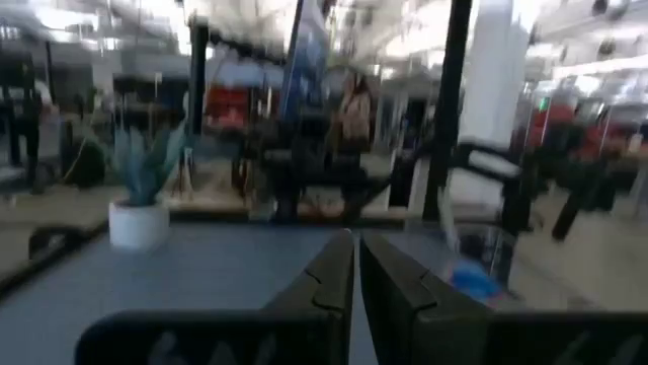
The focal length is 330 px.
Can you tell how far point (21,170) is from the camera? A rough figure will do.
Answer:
363 cm
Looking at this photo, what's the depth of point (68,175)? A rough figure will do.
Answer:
381 cm
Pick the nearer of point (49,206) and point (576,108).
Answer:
Point (49,206)
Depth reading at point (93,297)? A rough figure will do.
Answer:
43 cm
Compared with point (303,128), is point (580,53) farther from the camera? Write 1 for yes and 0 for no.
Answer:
1
